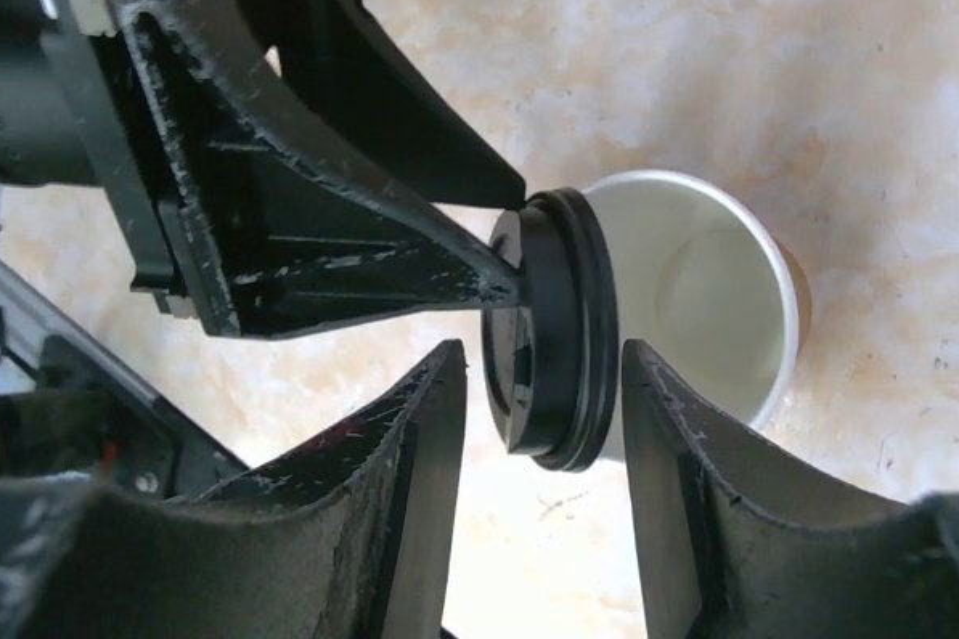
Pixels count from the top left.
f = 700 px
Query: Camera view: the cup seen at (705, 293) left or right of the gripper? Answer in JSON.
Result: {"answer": "right"}
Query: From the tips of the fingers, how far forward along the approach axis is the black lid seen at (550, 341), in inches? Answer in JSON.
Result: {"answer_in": 1.0}
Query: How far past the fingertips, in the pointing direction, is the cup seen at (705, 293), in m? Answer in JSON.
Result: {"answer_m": 0.094}
